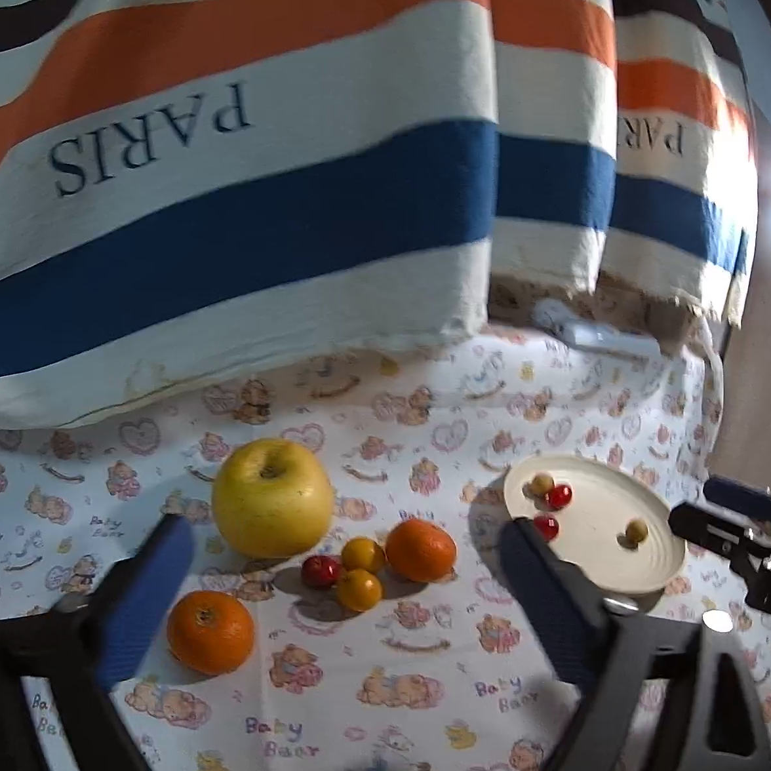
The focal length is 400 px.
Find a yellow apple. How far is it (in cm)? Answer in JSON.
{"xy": [273, 496], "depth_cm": 24.0}
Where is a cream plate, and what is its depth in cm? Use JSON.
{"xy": [646, 558], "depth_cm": 26.8}
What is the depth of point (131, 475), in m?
0.29
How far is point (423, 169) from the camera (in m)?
0.16
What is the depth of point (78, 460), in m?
0.28
